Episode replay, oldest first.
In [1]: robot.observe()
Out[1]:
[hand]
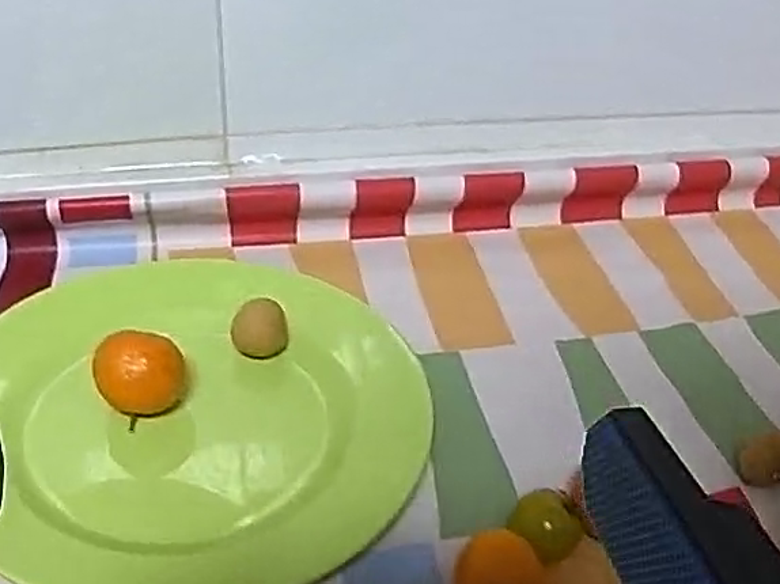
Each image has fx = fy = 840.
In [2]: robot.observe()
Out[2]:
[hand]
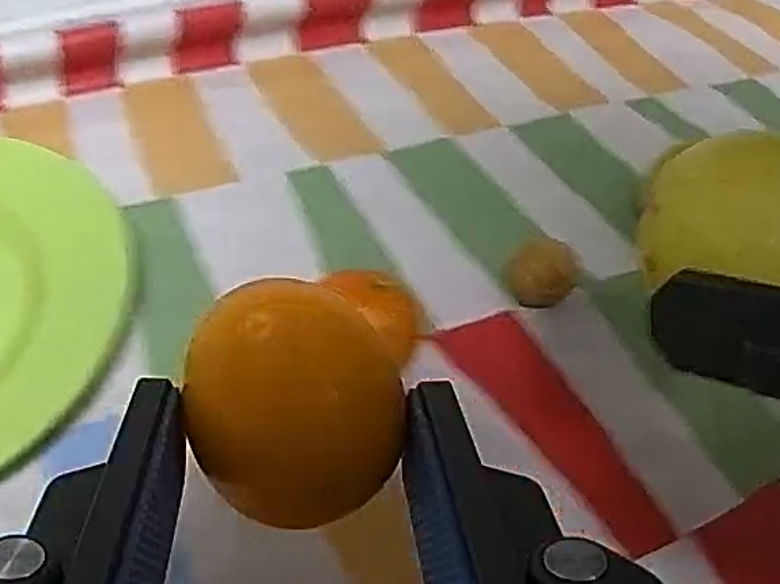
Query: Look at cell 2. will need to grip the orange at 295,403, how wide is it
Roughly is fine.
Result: approximately 30 mm
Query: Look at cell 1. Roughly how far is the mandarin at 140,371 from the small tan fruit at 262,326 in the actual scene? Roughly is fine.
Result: approximately 68 mm
